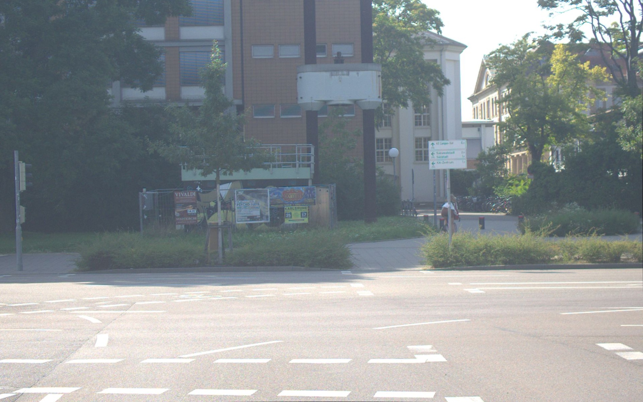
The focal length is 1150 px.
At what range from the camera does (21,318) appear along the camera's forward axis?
16675mm

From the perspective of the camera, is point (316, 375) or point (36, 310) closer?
point (316, 375)

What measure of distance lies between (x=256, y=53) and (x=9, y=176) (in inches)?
1003

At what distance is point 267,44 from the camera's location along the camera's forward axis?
69.7 metres

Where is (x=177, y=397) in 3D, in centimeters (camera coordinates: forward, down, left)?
(875, 152, 108)

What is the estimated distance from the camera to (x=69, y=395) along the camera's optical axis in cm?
886

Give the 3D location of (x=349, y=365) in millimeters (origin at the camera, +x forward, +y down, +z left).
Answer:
(10258, 1502, -266)

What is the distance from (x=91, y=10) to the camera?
46.0m

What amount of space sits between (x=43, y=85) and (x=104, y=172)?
7152 millimetres

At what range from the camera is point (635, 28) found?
59.8 m

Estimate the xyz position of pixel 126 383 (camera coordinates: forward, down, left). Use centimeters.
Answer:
(949, 153, 160)

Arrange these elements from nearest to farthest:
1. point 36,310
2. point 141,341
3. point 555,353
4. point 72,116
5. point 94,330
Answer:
point 555,353 < point 141,341 < point 94,330 < point 36,310 < point 72,116

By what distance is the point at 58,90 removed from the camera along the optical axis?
43.6 metres

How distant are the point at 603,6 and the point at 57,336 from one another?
53.2 m

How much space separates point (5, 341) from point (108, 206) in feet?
121

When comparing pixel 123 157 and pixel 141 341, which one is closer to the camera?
pixel 141 341

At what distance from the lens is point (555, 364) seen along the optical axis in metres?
10.1

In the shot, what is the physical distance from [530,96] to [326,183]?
22.3 m

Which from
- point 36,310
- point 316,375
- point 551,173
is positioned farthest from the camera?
point 551,173

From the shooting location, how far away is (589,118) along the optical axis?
228 ft

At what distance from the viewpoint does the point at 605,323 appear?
1389cm

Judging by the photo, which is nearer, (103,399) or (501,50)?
(103,399)

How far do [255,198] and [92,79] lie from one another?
8.02 metres
